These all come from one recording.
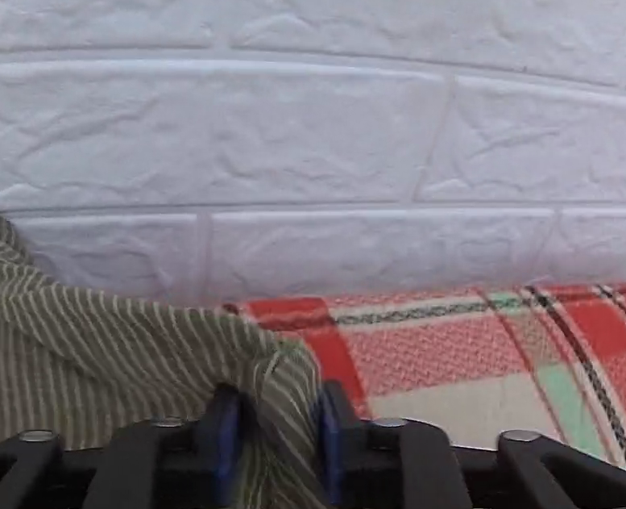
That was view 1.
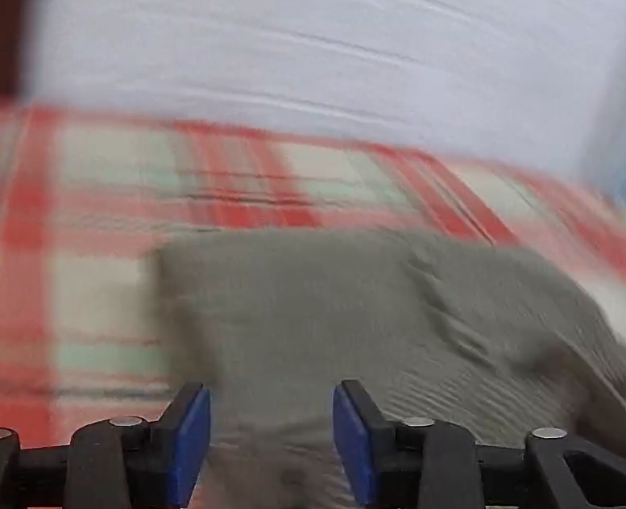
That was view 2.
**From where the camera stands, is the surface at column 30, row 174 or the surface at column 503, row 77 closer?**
The surface at column 30, row 174.

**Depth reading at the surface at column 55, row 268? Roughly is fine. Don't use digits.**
Thirty-three centimetres.

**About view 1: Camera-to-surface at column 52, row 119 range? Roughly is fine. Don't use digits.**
Twenty-one centimetres.

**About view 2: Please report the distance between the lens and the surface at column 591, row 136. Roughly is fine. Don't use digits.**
Eighty-four centimetres.

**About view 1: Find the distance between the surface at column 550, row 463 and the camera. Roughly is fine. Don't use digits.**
Nine centimetres.

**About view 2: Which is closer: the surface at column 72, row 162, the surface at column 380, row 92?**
The surface at column 72, row 162.

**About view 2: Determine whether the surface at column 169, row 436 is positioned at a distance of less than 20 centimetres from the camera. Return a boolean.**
True

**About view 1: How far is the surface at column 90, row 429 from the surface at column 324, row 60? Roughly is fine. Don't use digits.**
Fifteen centimetres.

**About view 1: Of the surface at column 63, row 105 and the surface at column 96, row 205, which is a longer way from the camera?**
The surface at column 96, row 205.

